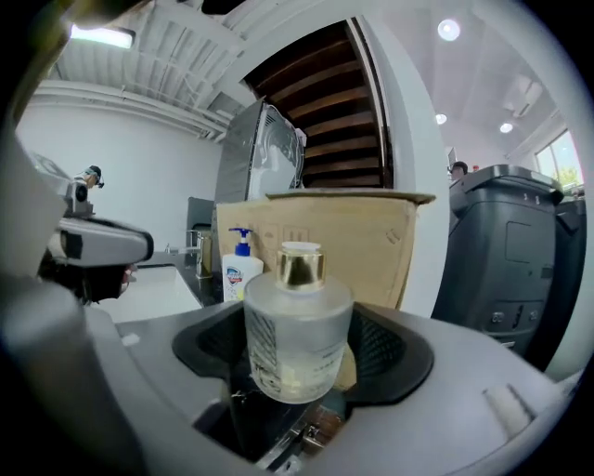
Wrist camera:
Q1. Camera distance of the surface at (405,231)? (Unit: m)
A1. 0.14 m

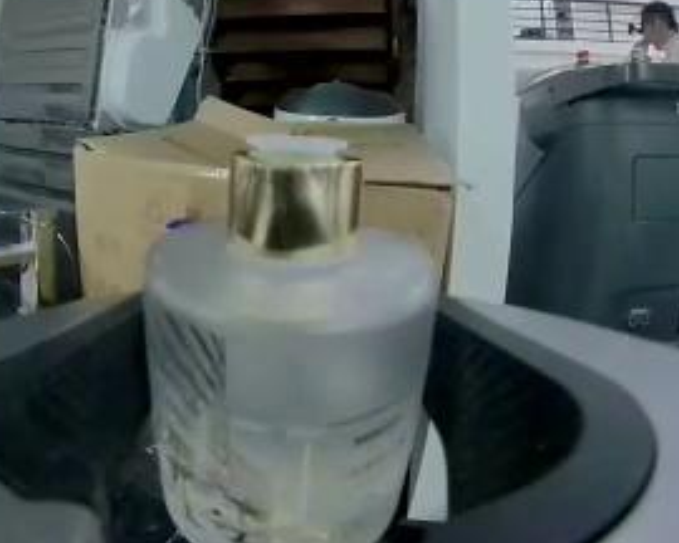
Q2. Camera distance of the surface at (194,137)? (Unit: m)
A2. 0.81 m

